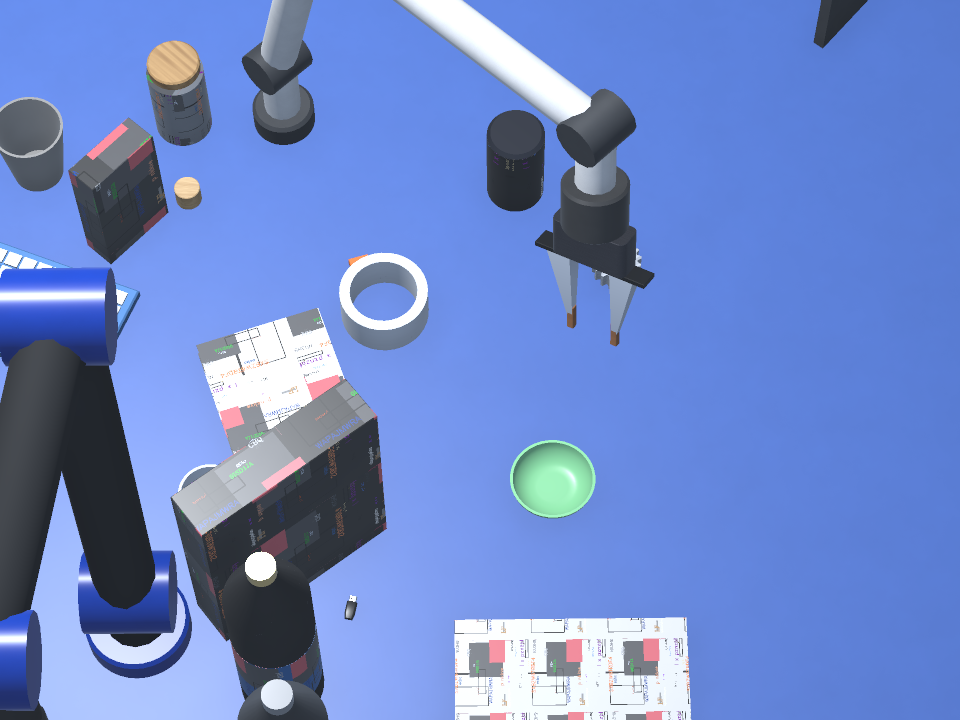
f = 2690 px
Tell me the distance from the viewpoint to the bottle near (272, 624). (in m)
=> 2.62m
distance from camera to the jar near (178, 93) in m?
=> 3.07m
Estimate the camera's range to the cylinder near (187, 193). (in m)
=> 3.11m
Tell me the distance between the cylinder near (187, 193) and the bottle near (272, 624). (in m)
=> 0.68m
